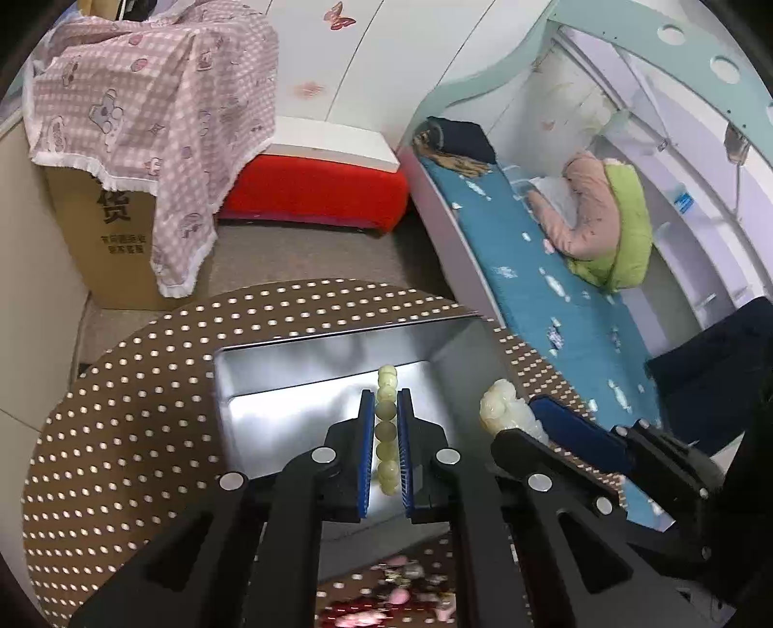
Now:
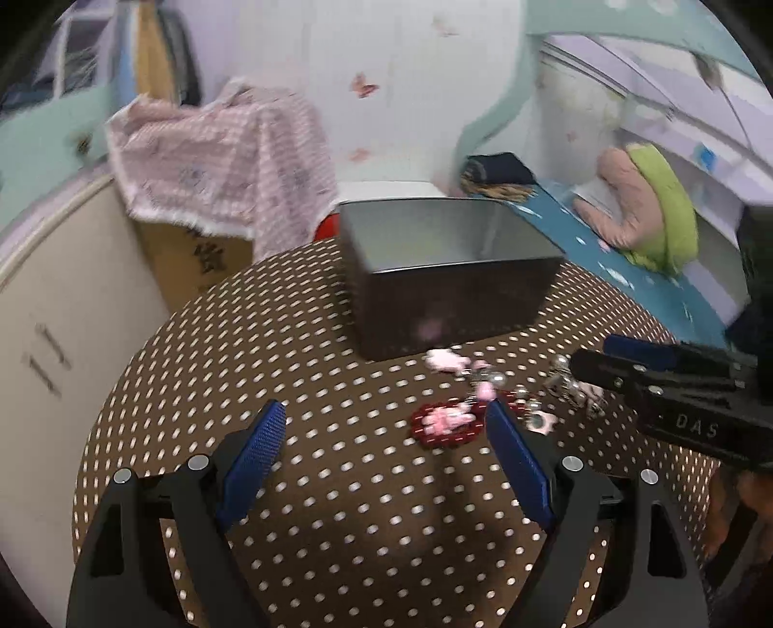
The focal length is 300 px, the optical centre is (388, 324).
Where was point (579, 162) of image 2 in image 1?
[547, 154]
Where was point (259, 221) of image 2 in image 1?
[165, 179]
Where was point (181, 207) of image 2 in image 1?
[85, 151]
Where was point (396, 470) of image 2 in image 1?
out of view
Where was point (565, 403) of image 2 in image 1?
hidden
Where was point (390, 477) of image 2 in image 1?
out of view
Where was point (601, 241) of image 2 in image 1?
[546, 241]
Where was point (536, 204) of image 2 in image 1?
[489, 184]
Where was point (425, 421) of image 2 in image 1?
[338, 623]
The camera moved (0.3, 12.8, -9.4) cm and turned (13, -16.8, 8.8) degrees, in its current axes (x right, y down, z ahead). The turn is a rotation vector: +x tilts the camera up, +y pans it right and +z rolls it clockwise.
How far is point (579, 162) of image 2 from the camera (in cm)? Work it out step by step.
Same point in image 1: (547, 154)
Lens distortion: too large to triangulate
Estimated depth ≈ 140.5 cm
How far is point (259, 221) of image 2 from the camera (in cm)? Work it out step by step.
Same point in image 1: (165, 179)
Lens distortion: too large to triangulate
Estimated depth ≈ 59.3 cm
